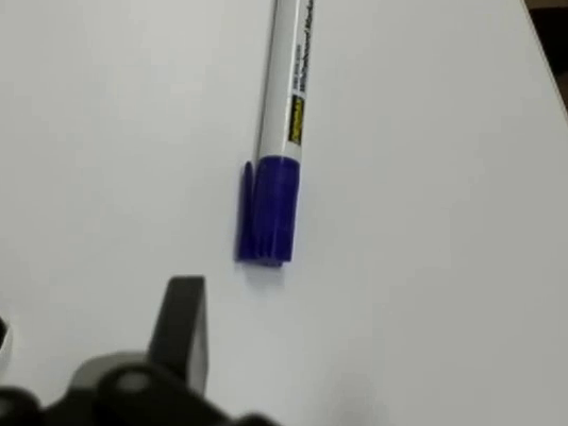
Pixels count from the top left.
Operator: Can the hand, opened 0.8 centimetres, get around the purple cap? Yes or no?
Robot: No.
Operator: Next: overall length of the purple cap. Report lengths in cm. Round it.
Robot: Approximately 4 centimetres.
